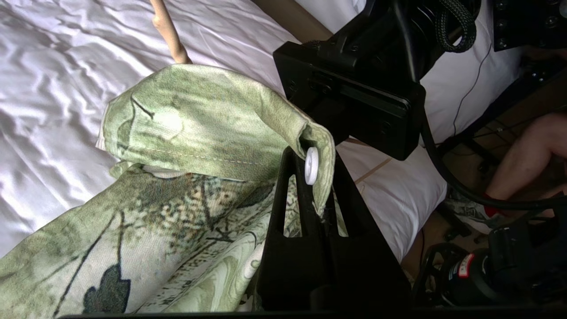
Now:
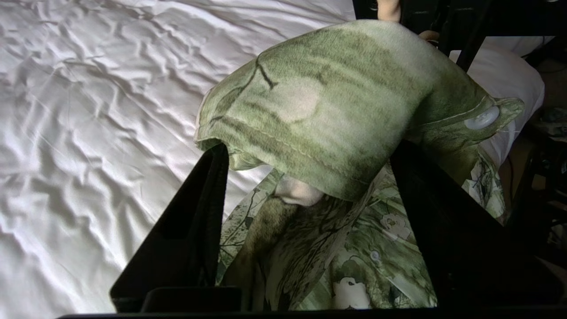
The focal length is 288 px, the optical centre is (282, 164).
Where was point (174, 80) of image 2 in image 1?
[74, 128]
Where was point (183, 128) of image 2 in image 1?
[68, 189]
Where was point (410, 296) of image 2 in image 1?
out of view
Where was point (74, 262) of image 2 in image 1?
out of view
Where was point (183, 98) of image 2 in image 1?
[79, 151]
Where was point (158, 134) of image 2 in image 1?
[33, 192]
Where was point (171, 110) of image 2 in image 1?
[58, 164]
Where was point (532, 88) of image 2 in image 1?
[436, 187]
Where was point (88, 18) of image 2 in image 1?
out of view
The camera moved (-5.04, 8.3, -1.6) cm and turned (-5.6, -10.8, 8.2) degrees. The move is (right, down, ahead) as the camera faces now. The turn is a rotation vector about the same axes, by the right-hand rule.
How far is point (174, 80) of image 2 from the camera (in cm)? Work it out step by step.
Same point in image 1: (74, 128)
Lens distortion: small
With the camera's turn undone = (74, 128) rotated by (5.6, 10.8, -8.2) degrees = (141, 128)
Shift in y = 128 - 80 = 48 px
Pixels from centre = 128 - 164 = -36 px
Depth = (focal length * move down - pixels from centre * move ahead) / shift = (288 * 8.3 - (-36) * (-1.6)) / 48 = (2390.4 - 57.6) / 48 = 2332.8 / 48 = 48.6 cm
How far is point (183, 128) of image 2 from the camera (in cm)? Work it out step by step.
Same point in image 1: (68, 189)
Lens distortion: small
With the camera's turn undone = (68, 189) rotated by (5.6, 10.8, -8.2) degrees = (147, 183)
Shift in y = 183 - 128 = 55 px
Pixels from centre = 183 - 164 = 19 px
Depth = (focal length * move down - pixels from centre * move ahead) / shift = (288 * 8.3 - 19 * (-1.6)) / 55 = (2390.4 - (-30.4)) / 55 = 2420.8 / 55 = 44.0 cm
